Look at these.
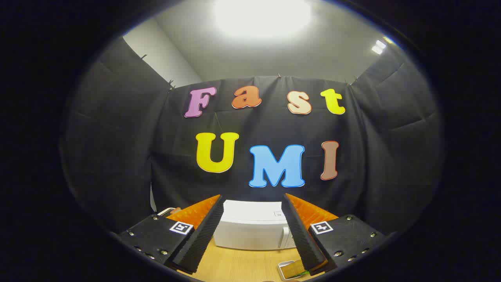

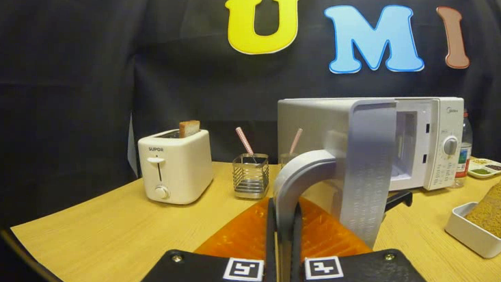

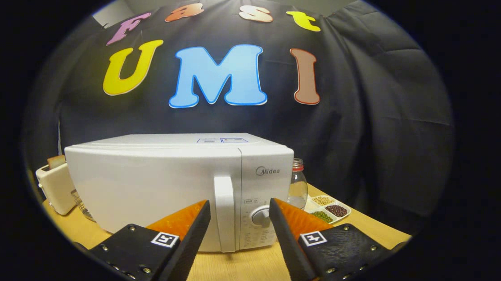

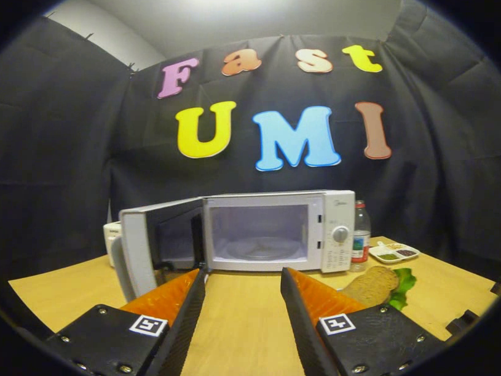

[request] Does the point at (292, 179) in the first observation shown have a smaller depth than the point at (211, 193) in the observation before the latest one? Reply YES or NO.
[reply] NO
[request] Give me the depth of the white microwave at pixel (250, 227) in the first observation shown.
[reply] Roughly 42 cm
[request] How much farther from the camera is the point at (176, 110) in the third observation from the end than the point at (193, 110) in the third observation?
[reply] 40 cm
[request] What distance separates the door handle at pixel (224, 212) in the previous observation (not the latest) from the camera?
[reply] Roughly 16 cm
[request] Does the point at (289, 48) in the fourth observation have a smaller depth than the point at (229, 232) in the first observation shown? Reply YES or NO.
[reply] NO
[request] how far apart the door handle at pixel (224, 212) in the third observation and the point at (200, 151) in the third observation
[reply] Roughly 9 cm
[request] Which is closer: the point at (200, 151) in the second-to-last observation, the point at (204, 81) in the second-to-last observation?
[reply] The point at (200, 151) in the second-to-last observation
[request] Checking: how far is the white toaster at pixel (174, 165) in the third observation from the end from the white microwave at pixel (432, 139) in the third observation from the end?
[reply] Roughly 54 cm
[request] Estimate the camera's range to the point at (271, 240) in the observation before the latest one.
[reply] Roughly 21 cm
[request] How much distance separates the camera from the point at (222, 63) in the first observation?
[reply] Roughly 183 cm
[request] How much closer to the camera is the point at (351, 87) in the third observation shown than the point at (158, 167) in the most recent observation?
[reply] 32 cm
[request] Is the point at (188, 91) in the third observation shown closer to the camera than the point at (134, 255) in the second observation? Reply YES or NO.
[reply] NO
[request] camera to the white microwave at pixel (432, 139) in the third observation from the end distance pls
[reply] Roughly 35 cm
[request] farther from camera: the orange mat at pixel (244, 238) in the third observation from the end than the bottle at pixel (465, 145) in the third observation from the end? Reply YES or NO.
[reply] NO
